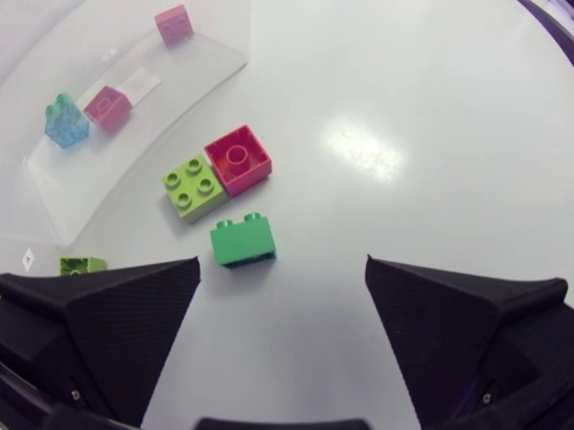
- more distant of point (395, 186) / point (270, 385): point (395, 186)
- distance camera to point (250, 306): 6.3 inches
- camera range to point (240, 183): 6.5 inches
- estimated depth of point (280, 403): 5.6 inches
- point (213, 143) depth estimate: 6.4 inches
- distance camera to point (407, 153): 7.4 inches
